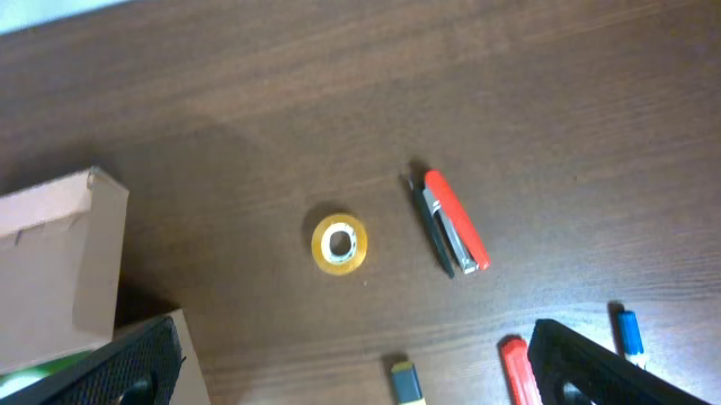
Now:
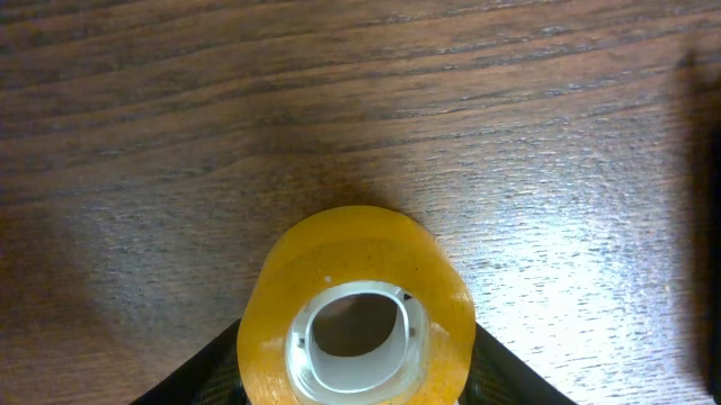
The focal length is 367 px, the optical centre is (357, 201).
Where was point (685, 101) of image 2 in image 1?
[404, 186]
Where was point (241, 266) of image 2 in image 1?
[302, 233]
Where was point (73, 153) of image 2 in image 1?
[267, 207]
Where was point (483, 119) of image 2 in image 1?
[357, 193]
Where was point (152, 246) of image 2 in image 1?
[281, 229]
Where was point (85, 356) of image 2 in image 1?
[260, 263]
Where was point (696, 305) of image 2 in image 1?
[429, 241]
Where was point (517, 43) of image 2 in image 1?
[361, 177]
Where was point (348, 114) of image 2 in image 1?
[326, 194]
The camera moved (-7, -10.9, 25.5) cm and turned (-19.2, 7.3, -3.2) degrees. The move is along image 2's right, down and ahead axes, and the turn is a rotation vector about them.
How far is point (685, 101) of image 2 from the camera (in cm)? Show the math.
In image 1: (404, 186)
Lens distortion: small
Corrected for the turn = (404, 186) rotated by (19.2, -7.3, 3.2) degrees = (363, 58)
Shift in x = 363 - 685 = -322 px
Pixels from centre = 363 - 357 = 6 px
Depth = (focal length * move right - pixels from centre * move ahead) / shift = (367 * (-7) - 6 * 25.5) / (-322) = (-2569 - 153) / (-322) = -2722 / (-322) = 8.5 cm
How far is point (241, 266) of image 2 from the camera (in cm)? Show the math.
In image 1: (302, 233)
Lens distortion: small
Corrected for the turn = (302, 233) rotated by (19.2, -7.3, 3.2) degrees = (252, 102)
Shift in y = 102 - 266 = -164 px
Pixels from centre = 102 - 201 = -99 px
Depth = (focal length * move down - pixels from centre * move ahead) / shift = (367 * (-10.9) - (-99) * 25.5) / (-164) = (-4000.3 - (-2524.5)) / (-164) = -1475.8 / (-164) = 9.0 cm
